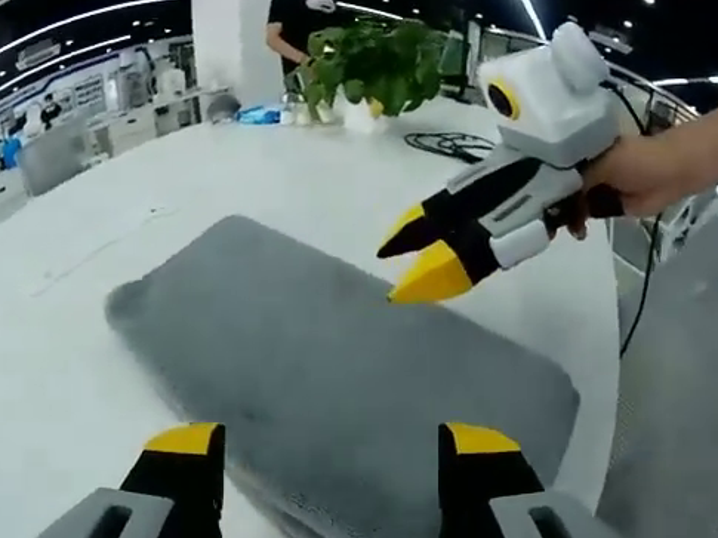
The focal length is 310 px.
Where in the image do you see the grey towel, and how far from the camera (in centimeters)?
(341, 354), 20.0 centimeters

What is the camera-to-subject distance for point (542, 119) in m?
0.13

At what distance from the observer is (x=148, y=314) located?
0.22 meters

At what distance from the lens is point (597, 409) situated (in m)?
0.18

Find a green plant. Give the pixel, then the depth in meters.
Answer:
(378,60), 0.559 meters

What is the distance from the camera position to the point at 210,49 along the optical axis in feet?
8.51

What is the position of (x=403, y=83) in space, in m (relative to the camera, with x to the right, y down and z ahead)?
(0.095, -0.382, 0.565)

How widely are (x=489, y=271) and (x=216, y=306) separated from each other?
19.6cm

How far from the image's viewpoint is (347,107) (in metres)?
0.71

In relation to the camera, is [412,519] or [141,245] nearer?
[412,519]

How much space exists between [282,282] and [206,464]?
0.627 ft

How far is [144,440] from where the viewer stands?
0.15 metres

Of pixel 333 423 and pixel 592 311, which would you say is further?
pixel 592 311

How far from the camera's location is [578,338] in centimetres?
23.5

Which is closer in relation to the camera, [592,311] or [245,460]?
[245,460]

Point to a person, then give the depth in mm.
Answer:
(296, 21), 1191 mm

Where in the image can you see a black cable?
(450, 144)

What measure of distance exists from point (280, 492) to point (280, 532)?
0.03 metres

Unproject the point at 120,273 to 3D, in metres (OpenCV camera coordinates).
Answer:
(-0.266, 0.001, 0.279)

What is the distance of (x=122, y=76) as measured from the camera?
6.778 ft

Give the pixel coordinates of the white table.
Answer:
(15,354)

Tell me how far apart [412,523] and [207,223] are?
0.38m
